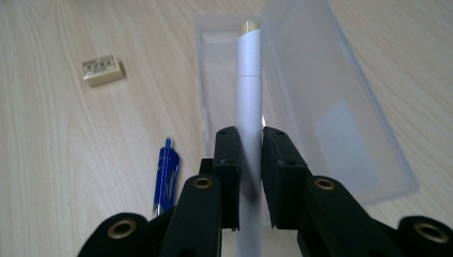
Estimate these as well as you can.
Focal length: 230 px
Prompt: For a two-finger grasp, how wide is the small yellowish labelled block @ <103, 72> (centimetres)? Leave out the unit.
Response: 3.1

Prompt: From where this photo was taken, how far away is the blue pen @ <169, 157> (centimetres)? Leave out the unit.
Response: 18.0

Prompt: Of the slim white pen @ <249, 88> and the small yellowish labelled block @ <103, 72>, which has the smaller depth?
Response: slim white pen

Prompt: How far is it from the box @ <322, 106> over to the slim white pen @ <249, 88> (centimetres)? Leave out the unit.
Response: 9.1

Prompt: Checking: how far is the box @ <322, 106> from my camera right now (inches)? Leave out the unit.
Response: 6.3

